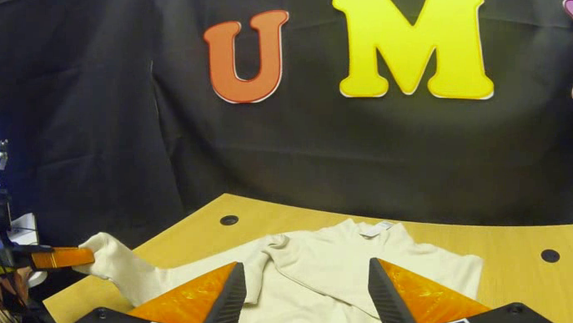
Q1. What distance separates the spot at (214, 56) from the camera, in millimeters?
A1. Approximately 784 millimeters

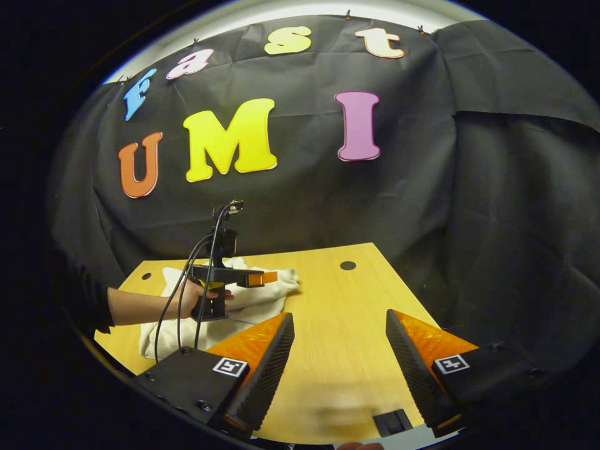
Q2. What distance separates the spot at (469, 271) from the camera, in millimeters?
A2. Approximately 530 millimeters

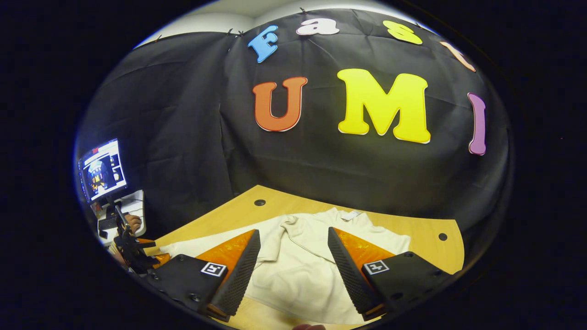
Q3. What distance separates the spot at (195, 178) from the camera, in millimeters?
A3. Approximately 809 millimeters

